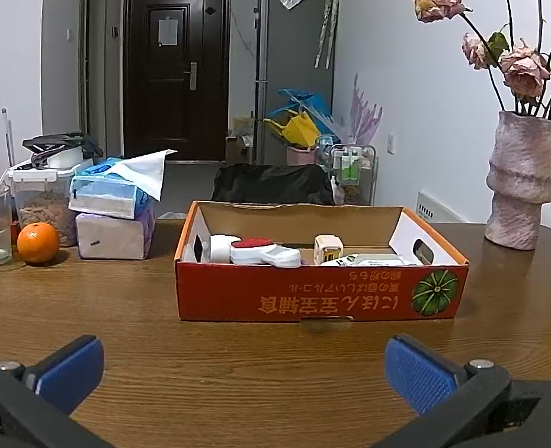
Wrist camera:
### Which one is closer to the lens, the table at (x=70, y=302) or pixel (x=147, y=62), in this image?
The table at (x=70, y=302).

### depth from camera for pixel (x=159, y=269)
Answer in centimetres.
59.0 centimetres.

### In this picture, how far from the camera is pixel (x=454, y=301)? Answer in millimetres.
489 millimetres.

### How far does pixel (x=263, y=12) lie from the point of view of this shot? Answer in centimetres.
294.6 centimetres.

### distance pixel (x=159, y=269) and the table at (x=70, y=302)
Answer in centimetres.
14.0 centimetres.

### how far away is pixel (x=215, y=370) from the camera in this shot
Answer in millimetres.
393 millimetres.

